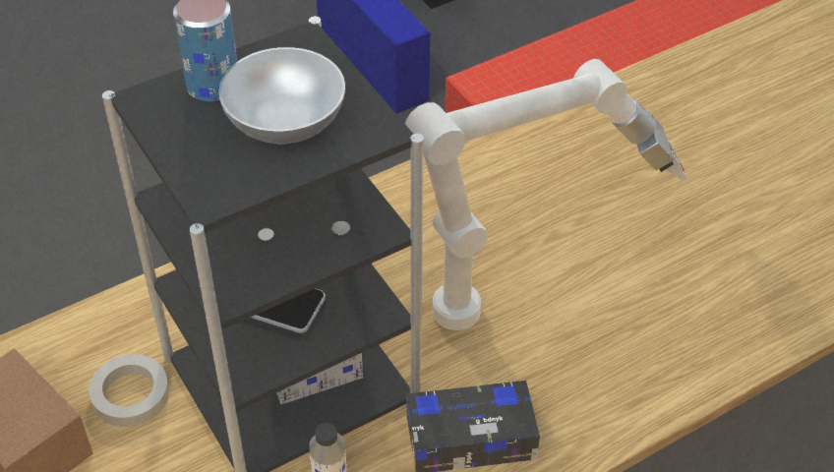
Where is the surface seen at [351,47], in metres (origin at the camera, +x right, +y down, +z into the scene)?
(-0.185, -0.533, 3.626)

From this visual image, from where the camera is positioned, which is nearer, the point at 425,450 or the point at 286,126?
the point at 286,126

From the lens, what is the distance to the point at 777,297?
2057 millimetres

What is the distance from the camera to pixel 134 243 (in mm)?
3212

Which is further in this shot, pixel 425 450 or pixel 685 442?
pixel 685 442

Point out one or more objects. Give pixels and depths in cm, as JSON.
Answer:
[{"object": "bowl", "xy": [282, 94], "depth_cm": 156.2}, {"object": "box", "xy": [472, 427], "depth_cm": 181.4}]

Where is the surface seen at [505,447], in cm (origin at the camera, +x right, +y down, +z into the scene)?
(12.5, 30.0, 181.4)

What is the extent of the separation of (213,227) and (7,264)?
6.234ft

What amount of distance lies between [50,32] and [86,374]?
207.1 cm

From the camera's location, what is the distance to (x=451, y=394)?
1.851m

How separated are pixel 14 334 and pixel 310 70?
75.6cm

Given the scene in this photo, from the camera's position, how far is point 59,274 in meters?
3.141

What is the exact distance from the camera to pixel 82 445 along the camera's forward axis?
71.72 inches

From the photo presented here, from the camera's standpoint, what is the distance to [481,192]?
2.212 metres

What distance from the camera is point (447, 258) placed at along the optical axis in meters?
1.913

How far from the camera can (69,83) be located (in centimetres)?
361.8

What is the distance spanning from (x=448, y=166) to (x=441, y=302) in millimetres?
330

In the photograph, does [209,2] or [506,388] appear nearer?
[209,2]
